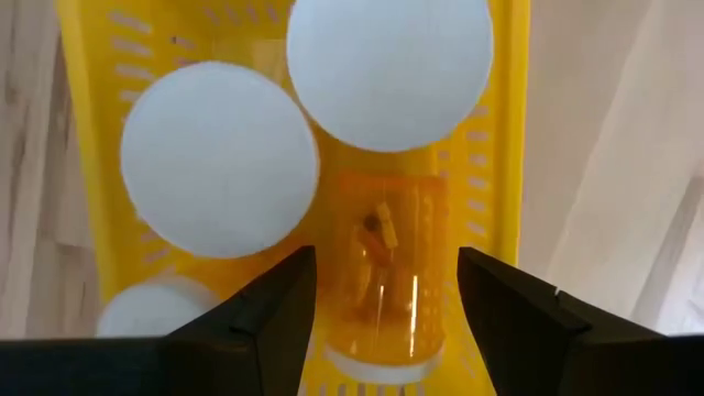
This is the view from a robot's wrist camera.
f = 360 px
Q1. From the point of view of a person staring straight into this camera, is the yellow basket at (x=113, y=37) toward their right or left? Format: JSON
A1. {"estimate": "right"}

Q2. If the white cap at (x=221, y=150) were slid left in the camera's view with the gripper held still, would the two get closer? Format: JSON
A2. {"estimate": "no"}

